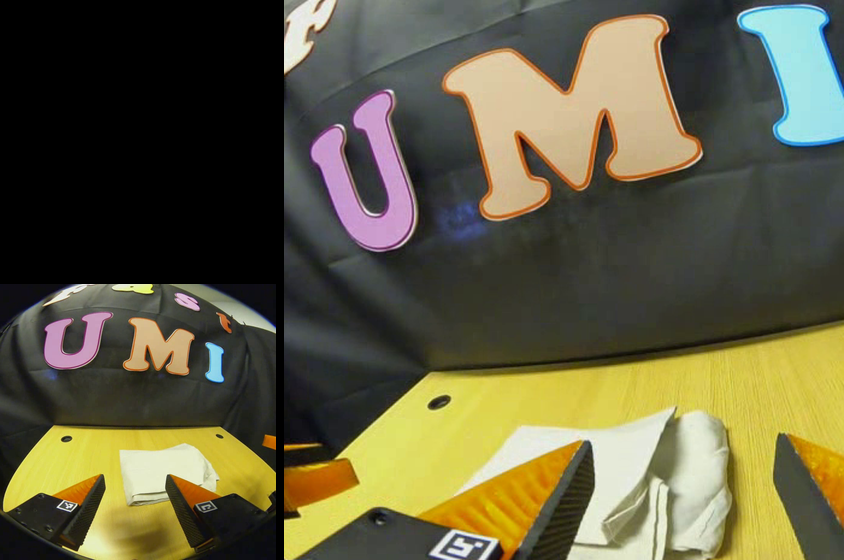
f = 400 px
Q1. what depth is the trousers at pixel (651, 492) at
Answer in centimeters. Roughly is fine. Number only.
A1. 29

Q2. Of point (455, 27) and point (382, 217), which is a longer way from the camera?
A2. point (382, 217)

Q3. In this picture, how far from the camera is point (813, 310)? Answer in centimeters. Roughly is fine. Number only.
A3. 58

